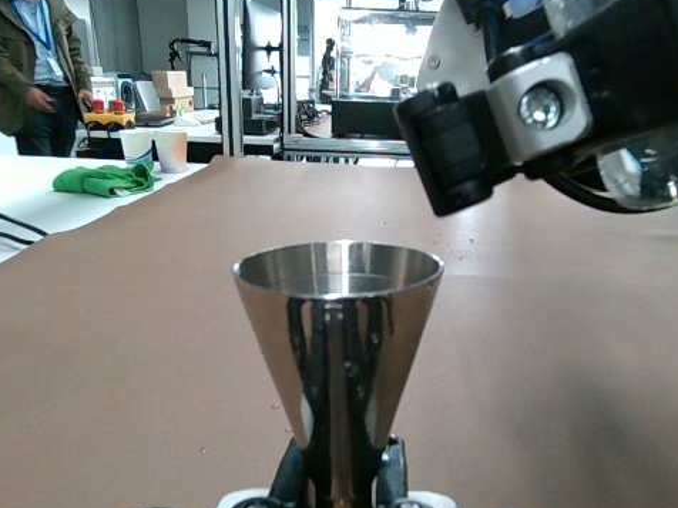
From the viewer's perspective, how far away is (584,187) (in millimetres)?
211

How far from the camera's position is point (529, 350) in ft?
1.432

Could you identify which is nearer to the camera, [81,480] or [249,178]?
[81,480]

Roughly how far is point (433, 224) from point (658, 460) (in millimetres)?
551

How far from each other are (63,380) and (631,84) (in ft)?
1.271

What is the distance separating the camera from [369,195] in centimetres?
101.3

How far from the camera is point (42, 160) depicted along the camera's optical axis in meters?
1.351

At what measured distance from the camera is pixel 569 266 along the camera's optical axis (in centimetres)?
64.5

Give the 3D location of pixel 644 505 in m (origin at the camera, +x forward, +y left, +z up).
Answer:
(0.269, -0.159, -0.132)

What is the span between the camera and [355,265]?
5.52 inches

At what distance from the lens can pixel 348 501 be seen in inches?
4.87

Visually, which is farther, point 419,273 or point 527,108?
point 527,108

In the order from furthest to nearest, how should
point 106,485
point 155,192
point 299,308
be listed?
point 155,192
point 106,485
point 299,308

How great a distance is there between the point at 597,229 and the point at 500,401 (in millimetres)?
547

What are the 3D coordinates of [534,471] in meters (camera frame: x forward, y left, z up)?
(0.297, -0.110, -0.123)

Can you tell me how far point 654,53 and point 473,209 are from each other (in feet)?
2.613

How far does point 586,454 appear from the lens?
31.0 cm
